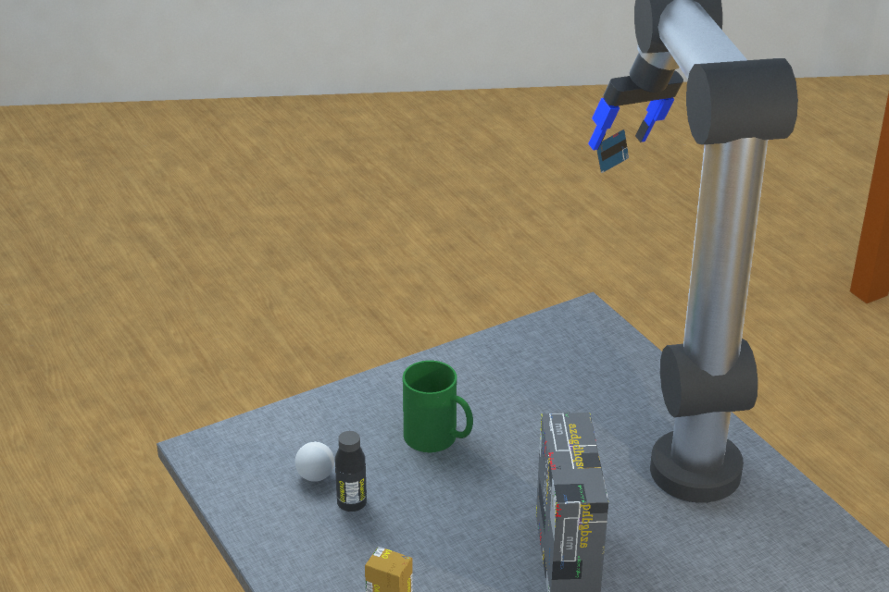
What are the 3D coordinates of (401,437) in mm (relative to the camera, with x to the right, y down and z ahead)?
(-65, 213, 2245)

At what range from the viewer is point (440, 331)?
3.600 metres

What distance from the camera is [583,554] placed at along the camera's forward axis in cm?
191.2

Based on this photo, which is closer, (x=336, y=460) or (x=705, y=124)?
(x=705, y=124)

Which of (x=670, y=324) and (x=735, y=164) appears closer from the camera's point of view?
(x=735, y=164)

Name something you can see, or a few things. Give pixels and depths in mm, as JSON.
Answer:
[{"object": "mug", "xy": [431, 407], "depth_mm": 2168}, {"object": "bottle", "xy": [350, 473], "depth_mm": 2072}]

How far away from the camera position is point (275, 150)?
14.159 feet

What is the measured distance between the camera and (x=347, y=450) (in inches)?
80.95

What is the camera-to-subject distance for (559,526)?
6.174 ft

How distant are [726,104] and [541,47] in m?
2.827

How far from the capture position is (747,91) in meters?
1.798

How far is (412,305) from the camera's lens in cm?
368.7

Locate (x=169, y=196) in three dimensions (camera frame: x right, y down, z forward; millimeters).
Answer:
(-755, -273, 4104)

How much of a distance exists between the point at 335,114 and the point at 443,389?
2.380 metres

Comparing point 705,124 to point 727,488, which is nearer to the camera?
point 705,124

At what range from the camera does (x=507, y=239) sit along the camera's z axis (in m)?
3.935

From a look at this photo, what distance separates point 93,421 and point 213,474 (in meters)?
1.227

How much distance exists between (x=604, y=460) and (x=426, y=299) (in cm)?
154.8
